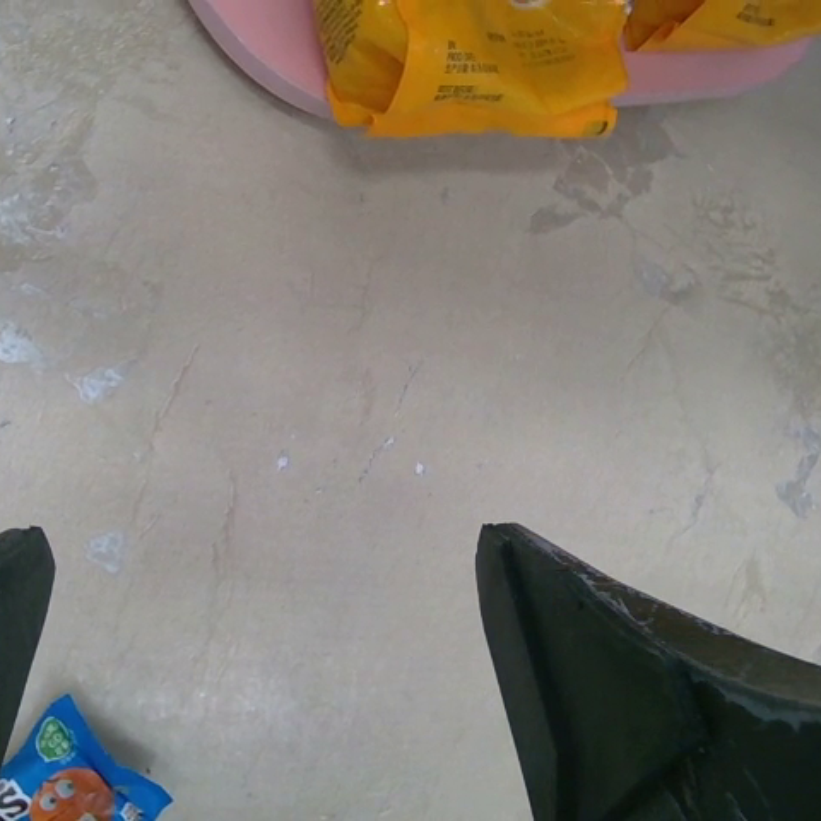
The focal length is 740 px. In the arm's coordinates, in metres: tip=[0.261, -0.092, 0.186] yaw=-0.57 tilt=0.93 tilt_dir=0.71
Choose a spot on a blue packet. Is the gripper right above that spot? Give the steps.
Blue packet: pixel (64, 782)
Going straight down, the gripper lands at: (136, 495)
Gap right in the picture ≈ -0.029 m
Gap up in the picture ≈ -0.108 m
Picture right, in the arm's axes = (cos(yaw), sin(yaw)) = (cos(-0.57), sin(-0.57)) = (0.842, -0.540)
Picture up, in the arm's axes = (-sin(yaw), cos(yaw)) = (0.540, 0.842)
Move = gap right × picture right + gap up × picture up = -0.029 × (0.842, -0.540) + (-0.108) × (0.540, 0.842) = (-0.083, -0.075) m
New position = tip + move = (0.261, -0.092) + (-0.083, -0.075) = (0.178, -0.167) m
Distance to move = √((-0.083)² + (-0.075)²) = 0.112 m
Lined up (within 0.02 m)? 0.112 ≥ 0.02, so no
